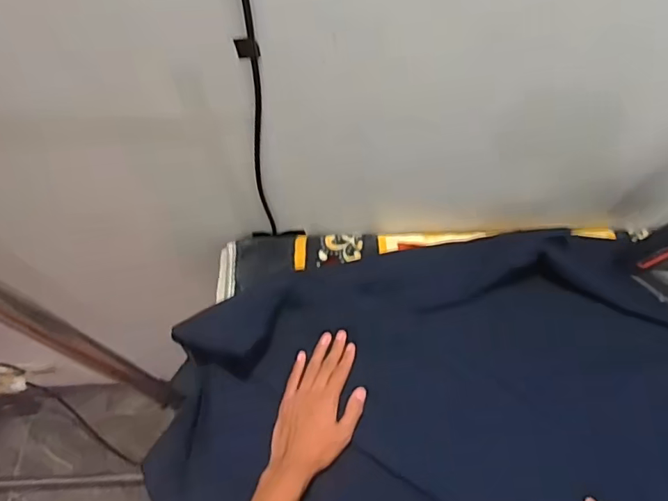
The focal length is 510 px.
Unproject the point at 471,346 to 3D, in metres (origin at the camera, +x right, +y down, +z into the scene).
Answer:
(0.194, 0.134, 0.681)

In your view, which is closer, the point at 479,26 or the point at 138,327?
the point at 479,26

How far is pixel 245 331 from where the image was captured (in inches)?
23.89

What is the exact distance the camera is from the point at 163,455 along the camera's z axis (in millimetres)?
594

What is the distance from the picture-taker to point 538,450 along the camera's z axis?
650 millimetres

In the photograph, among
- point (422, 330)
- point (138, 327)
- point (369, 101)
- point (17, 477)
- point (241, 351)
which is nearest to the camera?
point (369, 101)

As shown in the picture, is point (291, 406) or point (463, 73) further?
point (291, 406)

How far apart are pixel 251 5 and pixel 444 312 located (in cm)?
44.2

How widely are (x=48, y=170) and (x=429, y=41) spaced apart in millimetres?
556

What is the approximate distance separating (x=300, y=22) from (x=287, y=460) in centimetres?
45.1

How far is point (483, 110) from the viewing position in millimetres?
514

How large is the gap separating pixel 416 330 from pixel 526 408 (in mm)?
189

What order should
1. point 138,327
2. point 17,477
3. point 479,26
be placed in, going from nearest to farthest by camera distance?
point 479,26, point 138,327, point 17,477

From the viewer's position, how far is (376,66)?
0.492 metres

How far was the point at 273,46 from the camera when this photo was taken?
485 mm

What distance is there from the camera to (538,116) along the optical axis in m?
0.506

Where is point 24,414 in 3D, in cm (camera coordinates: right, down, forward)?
(-89.6, 48.6, 159.6)

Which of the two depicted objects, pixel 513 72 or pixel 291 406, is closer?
pixel 513 72

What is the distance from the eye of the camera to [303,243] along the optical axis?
75.4 cm

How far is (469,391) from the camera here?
677 mm

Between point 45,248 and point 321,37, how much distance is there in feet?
1.739

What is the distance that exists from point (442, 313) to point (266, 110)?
1.152ft

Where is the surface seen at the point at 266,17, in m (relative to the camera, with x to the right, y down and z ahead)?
(-0.055, -0.203, 0.460)
